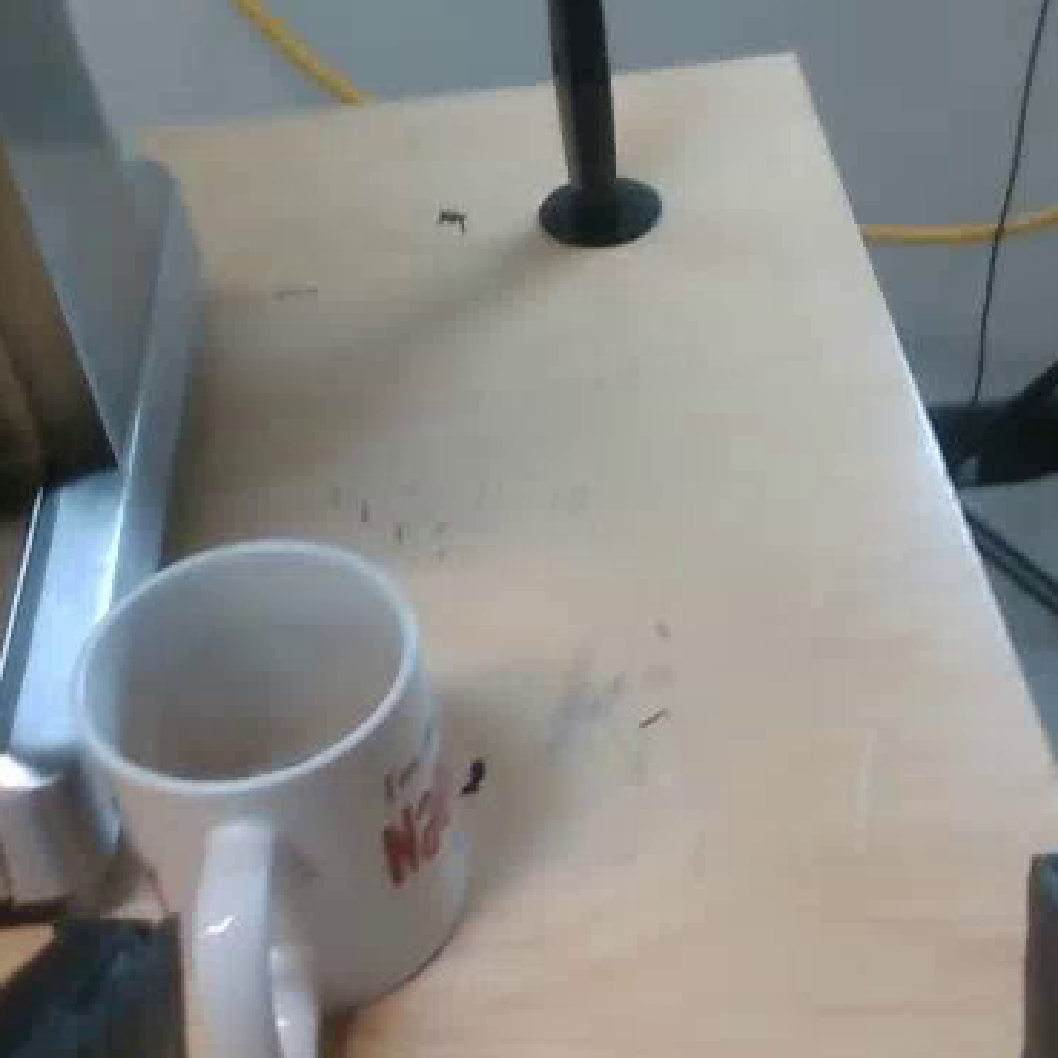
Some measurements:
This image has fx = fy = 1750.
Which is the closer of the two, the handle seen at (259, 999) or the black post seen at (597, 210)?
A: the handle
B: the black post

A

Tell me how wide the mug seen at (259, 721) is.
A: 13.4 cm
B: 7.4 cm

B

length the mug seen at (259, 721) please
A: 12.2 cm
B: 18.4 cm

A

